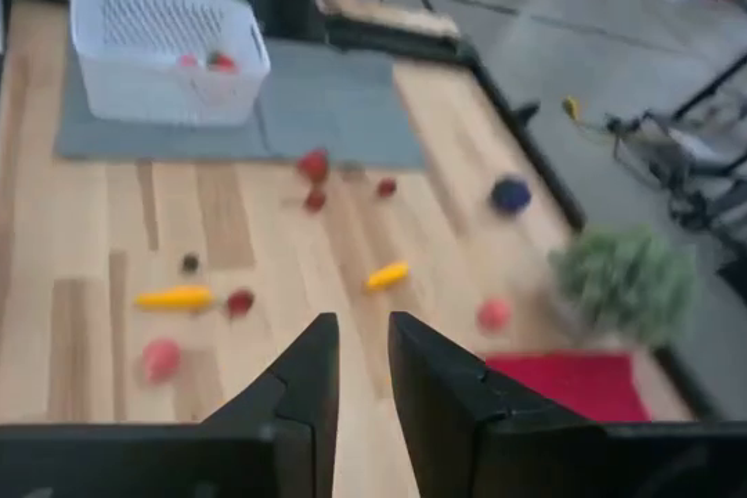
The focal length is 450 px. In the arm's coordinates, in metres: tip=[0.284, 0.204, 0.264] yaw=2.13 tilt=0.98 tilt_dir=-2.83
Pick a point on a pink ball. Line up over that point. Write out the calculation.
Pink ball: pixel (161, 354)
Spot straight below the gripper: (207, 472)
Gap right in the picture ≈ -0.048 m
Gap up in the picture ≈ 0.077 m
Picture right, in the arm's axes = (cos(yaw), sin(yaw)) = (cos(2.13), sin(2.13)) = (-0.531, 0.848)
Picture up, in the arm's axes = (-sin(yaw), cos(yaw)) = (-0.848, -0.531)
Move = gap right × picture right + gap up × picture up = -0.048 × (-0.531, 0.848) + 0.077 × (-0.848, -0.531) = (-0.040, -0.082) m
Goal = tip + move = (0.284, 0.204) + (-0.040, -0.082) = (0.244, 0.122) m
Length of the move = √((-0.040)² + (-0.082)²) = 0.091 m
Lined up already (within 0.02 m)? 0.091 ≥ 0.02, so no
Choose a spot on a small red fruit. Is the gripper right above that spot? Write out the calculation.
Small red fruit: pixel (314, 161)
Spot straight below the gripper: (207, 472)
Gap right in the picture ≈ 0.077 m
Gap up in the picture ≈ 0.332 m
Picture right, in the arm's axes = (cos(yaw), sin(yaw)) = (cos(2.13), sin(2.13)) = (-0.531, 0.848)
Picture up, in the arm's axes = (-sin(yaw), cos(yaw)) = (-0.848, -0.531)
Move = gap right × picture right + gap up × picture up = 0.077 × (-0.531, 0.848) + 0.332 × (-0.848, -0.531) = (-0.322, -0.111) m
Goal = tip + move = (0.284, 0.204) + (-0.322, -0.111) = (-0.038, 0.093) m
Length of the move = √((-0.322)² + (-0.111)²) = 0.341 m
Lined up (within 0.02 m)? 0.341 ≥ 0.02, so no
